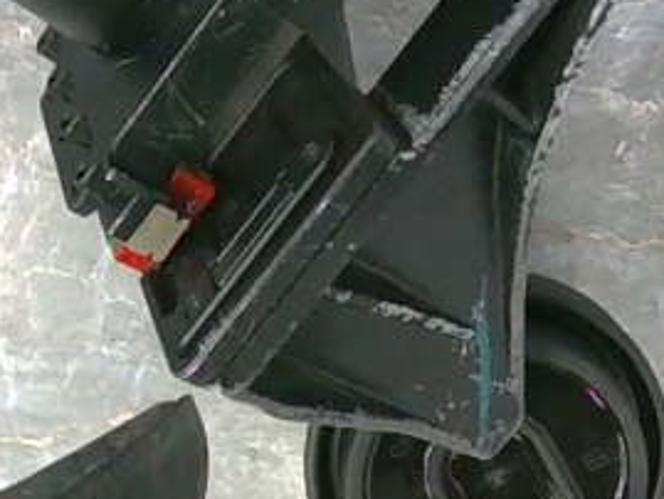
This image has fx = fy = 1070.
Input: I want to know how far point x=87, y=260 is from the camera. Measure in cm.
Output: 35.8 cm.
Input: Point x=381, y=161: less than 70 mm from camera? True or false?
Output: False
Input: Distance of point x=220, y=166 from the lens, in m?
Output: Depth: 0.186 m.
